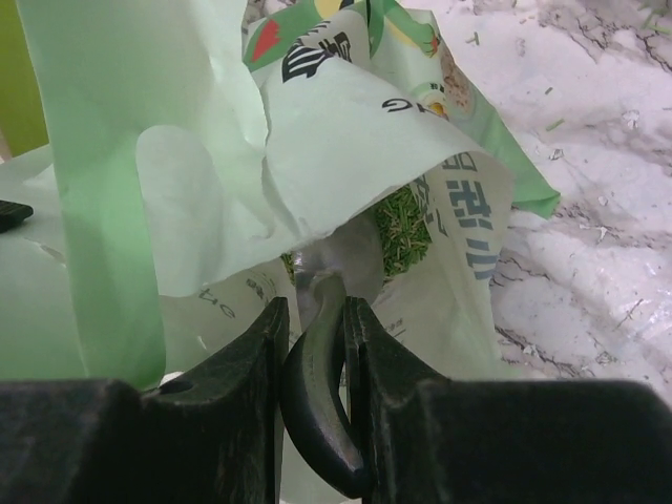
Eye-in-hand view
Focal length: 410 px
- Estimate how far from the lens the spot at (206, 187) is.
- 4.7 in
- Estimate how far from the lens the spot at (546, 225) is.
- 11.0 in
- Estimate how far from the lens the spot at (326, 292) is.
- 6.2 in
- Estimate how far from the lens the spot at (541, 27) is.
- 10.9 in
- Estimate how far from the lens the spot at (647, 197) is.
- 10.0 in
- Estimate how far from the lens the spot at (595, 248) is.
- 10.5 in
